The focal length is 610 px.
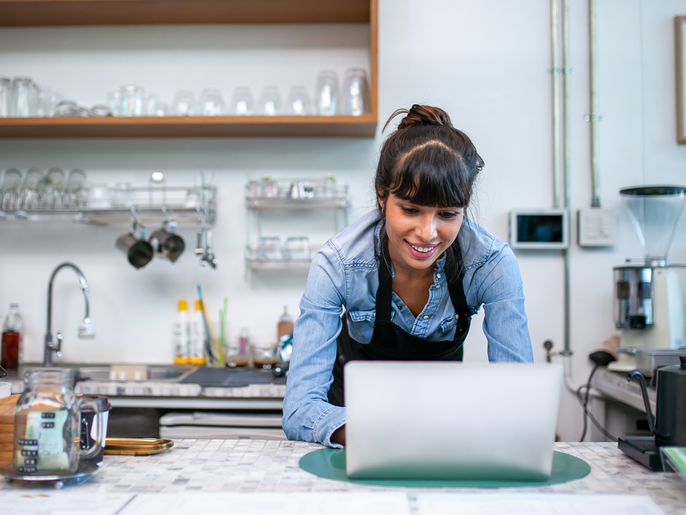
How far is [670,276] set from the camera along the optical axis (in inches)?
88.6

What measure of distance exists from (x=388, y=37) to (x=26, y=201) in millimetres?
1615

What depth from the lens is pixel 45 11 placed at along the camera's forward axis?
2.38 meters

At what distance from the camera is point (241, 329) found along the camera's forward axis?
98.3 inches

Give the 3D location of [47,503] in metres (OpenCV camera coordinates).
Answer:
(-0.40, 0.33, 0.81)

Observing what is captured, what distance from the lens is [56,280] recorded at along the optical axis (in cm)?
254

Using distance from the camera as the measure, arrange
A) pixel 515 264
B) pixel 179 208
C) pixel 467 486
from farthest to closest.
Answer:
pixel 179 208 > pixel 515 264 > pixel 467 486

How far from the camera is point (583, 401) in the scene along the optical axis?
251 centimetres

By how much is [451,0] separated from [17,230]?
2.09 meters

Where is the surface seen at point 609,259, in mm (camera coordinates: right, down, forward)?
(1086, 9, 2562)

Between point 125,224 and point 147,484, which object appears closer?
point 147,484

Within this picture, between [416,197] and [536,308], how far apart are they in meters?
1.55

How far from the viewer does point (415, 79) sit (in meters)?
2.57

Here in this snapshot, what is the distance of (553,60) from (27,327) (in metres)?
2.46

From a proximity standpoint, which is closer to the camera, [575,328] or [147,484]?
[147,484]

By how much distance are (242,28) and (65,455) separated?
6.90ft

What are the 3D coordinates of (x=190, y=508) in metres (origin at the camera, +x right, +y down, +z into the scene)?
(-0.20, 0.33, 0.79)

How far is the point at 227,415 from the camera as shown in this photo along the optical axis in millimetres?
2079

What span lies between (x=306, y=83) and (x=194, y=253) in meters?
0.86

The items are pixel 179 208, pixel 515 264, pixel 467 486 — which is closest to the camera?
pixel 467 486

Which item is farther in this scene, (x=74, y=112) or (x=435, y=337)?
(x=74, y=112)

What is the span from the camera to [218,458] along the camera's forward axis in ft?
3.40

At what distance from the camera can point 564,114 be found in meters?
2.57
